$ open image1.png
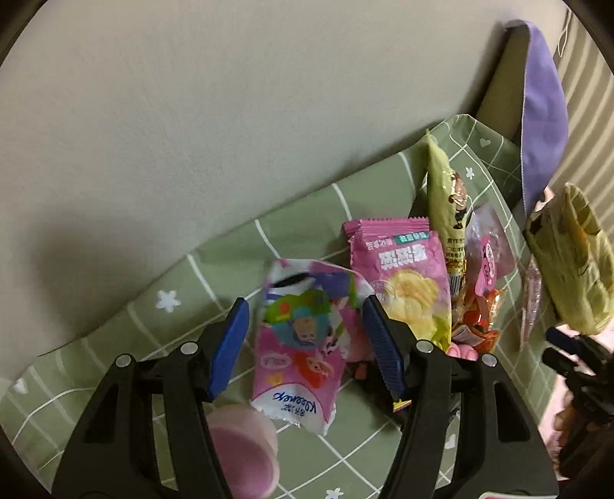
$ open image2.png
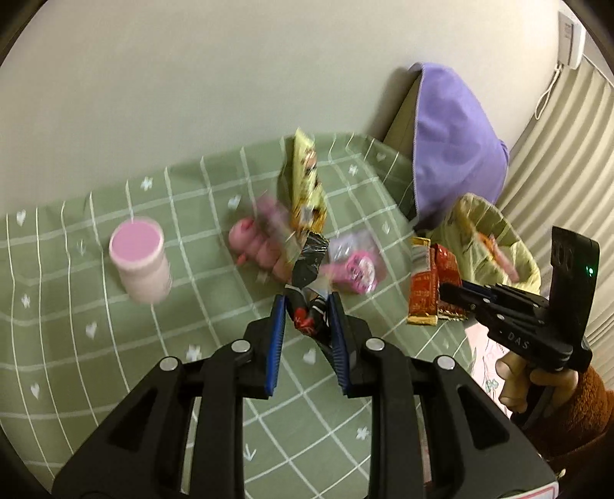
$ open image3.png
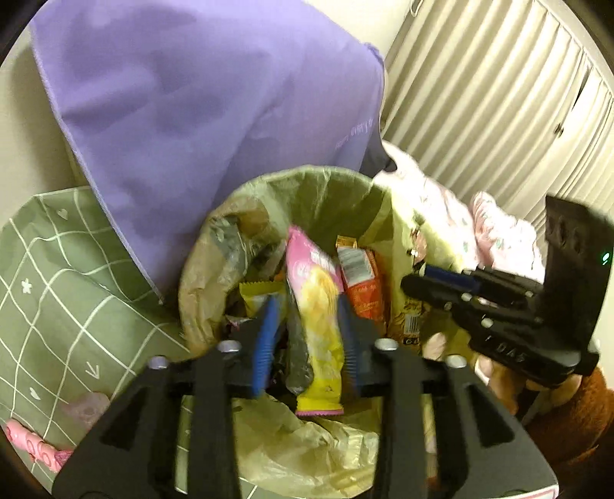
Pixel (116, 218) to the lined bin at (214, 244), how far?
The actual distance between pixel (116, 218) and the lined bin at (214, 244) is close to 95 mm.
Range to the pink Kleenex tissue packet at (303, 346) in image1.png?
The pink Kleenex tissue packet at (303, 346) in image1.png has a depth from the camera of 124 mm.
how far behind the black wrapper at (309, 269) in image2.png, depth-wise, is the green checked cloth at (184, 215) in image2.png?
From the camera, the green checked cloth at (184, 215) in image2.png is more distant than the black wrapper at (309, 269) in image2.png by 100 mm.
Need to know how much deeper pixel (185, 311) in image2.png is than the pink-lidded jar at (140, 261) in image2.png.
Seen from the camera, pixel (185, 311) in image2.png lies further off than the pink-lidded jar at (140, 261) in image2.png by about 50 mm.
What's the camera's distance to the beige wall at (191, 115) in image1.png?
Relative to the camera, the beige wall at (191, 115) in image1.png sits at a depth of 69 mm.
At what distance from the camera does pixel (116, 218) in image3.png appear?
The distance from the camera to pixel (116, 218) in image3.png is 140 mm.
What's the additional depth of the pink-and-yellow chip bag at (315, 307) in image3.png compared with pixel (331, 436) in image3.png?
The additional distance from the camera to the pink-and-yellow chip bag at (315, 307) in image3.png, beyond pixel (331, 436) in image3.png, is 55 mm.
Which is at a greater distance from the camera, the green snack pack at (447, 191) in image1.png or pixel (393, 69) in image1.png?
Of the two, the green snack pack at (447, 191) in image1.png and pixel (393, 69) in image1.png, the farther is the green snack pack at (447, 191) in image1.png.
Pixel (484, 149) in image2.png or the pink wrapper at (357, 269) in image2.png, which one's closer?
Between the pink wrapper at (357, 269) in image2.png and pixel (484, 149) in image2.png, the one closer to the camera is the pink wrapper at (357, 269) in image2.png.
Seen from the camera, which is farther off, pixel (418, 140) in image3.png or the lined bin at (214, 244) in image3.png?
Between pixel (418, 140) in image3.png and the lined bin at (214, 244) in image3.png, the object deeper in the scene is pixel (418, 140) in image3.png.
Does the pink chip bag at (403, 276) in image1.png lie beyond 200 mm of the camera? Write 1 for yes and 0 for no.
0
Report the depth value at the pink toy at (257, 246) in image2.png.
Seen from the camera, the pink toy at (257, 246) in image2.png lies at a depth of 248 mm.
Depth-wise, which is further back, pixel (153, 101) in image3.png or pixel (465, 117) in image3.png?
Between pixel (153, 101) in image3.png and pixel (465, 117) in image3.png, the one lying at greater depth is pixel (465, 117) in image3.png.
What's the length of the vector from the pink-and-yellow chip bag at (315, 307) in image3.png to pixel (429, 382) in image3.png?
The distance separating the pink-and-yellow chip bag at (315, 307) in image3.png and pixel (429, 382) in image3.png is roughly 89 mm.
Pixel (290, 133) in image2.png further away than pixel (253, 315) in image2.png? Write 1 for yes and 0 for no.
1
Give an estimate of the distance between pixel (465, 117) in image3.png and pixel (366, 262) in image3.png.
The segment joining pixel (465, 117) in image3.png and pixel (366, 262) in image3.png has a length of 1847 mm.
